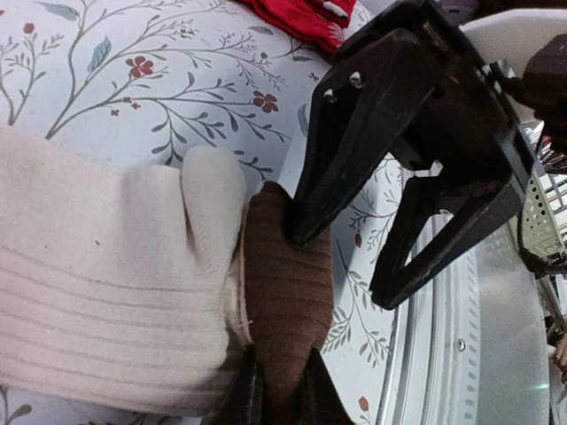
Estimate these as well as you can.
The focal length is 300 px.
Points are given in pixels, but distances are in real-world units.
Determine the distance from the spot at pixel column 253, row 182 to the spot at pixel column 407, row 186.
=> Roughly 8.4 centimeters.
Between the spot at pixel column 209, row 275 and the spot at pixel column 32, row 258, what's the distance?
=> Roughly 5.5 centimeters.
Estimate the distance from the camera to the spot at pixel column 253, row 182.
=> Roughly 13.7 centimeters.
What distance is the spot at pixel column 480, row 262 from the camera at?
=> Roughly 26.4 centimeters.
